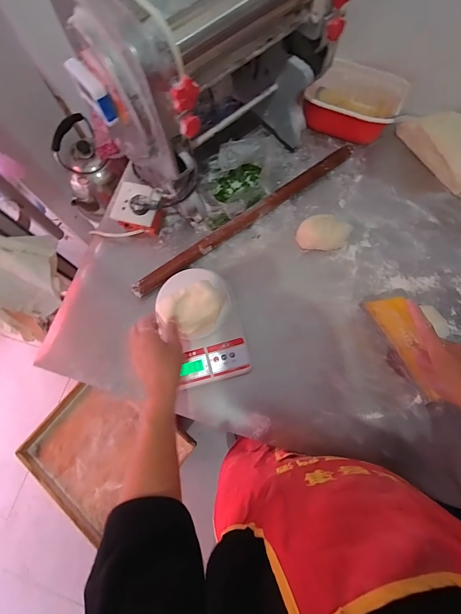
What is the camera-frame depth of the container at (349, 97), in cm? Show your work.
Opposite edges: (308, 87), (397, 116)
True size across the view ≈ 20.2 cm
Size in the image = √((397 − 308)² + (116 − 87)²) = 94 px
Focal length ≈ 300 px
Depth = focal length × true size / size in the image = 300 × 20.2 / 94 = 64.5 cm
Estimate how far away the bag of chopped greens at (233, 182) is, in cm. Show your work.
Opposite edges: (264, 135), (211, 229)
True size across the view ≈ 22.8 cm
Size in the image = √((264 − 211)² + (229 − 135)²) = 108 px
Depth = focal length × true size / size in the image = 300 × 22.8 / 108 = 63.3 cm
